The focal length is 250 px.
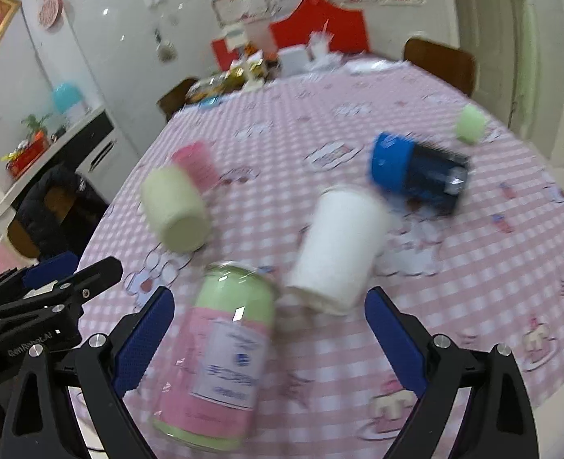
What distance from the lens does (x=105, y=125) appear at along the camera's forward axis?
1127 millimetres

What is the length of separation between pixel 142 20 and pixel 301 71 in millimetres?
934

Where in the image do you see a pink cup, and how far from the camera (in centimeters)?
[194, 163], 33.2 centimeters

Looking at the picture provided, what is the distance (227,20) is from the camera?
0.874m

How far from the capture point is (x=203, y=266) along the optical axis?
0.888ft

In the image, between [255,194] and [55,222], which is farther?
[55,222]

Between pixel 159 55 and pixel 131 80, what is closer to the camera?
pixel 159 55

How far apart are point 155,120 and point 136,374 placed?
152.7 cm

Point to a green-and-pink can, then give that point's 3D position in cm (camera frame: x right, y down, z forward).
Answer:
(225,358), at (-3.3, 7.9, 13.7)

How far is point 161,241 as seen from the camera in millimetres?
250

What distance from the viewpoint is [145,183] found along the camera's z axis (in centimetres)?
28.4

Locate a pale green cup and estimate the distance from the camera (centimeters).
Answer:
(178, 209), 24.5 centimeters

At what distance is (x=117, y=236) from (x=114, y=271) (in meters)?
0.273

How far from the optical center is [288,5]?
32.85 inches

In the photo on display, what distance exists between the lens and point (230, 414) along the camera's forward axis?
121 millimetres

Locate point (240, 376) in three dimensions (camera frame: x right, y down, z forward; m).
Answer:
(-0.024, 0.091, 0.136)

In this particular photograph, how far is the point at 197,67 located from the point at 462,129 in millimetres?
1244

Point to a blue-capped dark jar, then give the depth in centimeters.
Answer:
(418, 173), 21.7 centimeters

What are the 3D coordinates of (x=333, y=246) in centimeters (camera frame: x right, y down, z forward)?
(3.7, 1.2, 17.9)

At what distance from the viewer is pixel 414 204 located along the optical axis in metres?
0.256

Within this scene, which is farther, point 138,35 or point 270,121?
point 138,35

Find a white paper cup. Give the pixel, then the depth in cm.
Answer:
[337, 250], 17.7 cm
